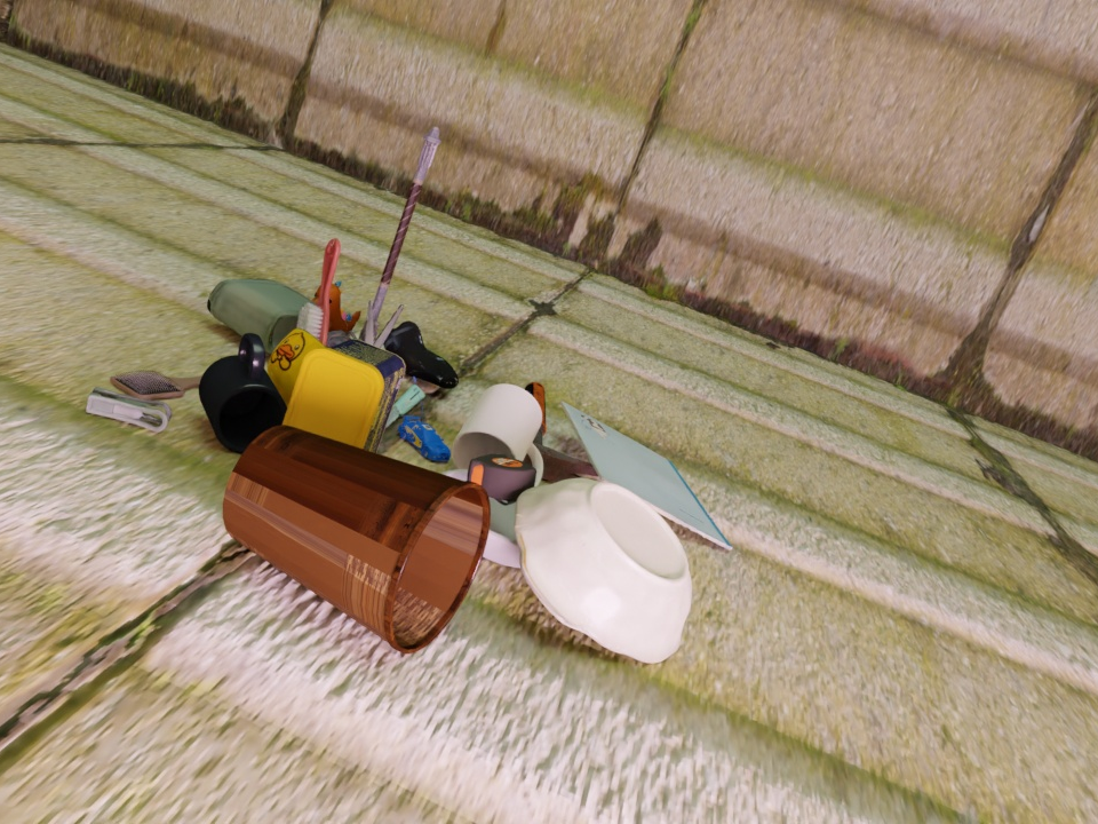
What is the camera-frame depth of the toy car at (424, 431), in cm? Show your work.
Edges: (415, 384), (426, 459)
Physical size parallel to the image plane ≈ 8.5 cm
Size in pixels = sqrt((426 - 415)^2 + (459 - 384)^2) = 76 px
Focal length ≈ 1050 px
Distance from the camera = focal length * physical size / size in pixels = 1050 * 8.5 / 76 = 117.4 cm
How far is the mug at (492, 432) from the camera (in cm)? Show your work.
Edges: (535, 397), (536, 482)
Physical size parallel to the image plane ≈ 9.2 cm
Size in pixels = sqrt((536 - 535)^2 + (482 - 397)^2) = 85 px
Distance from the camera = focal length * physical size / size in pixels = 1050 * 9.2 / 85 = 113.6 cm
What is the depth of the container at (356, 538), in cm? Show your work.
Edges: (223, 500), (474, 575)
Physical size parallel to the image plane ≈ 19.8 cm
Size in pixels = sqrt((474 - 223)^2 + (575 - 500)^2) = 262 px
Distance from the camera = focal length * physical size / size in pixels = 1050 * 19.8 / 262 = 79.4 cm
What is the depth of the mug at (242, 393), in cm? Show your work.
Edges: (242, 335), (277, 425)
Physical size parallel to the image plane ≈ 9.2 cm
Size in pixels = sqrt((277 - 242)^2 + (425 - 335)^2) = 97 px
Distance from the camera = focal length * physical size / size in pixels = 1050 * 9.2 / 97 = 99.6 cm
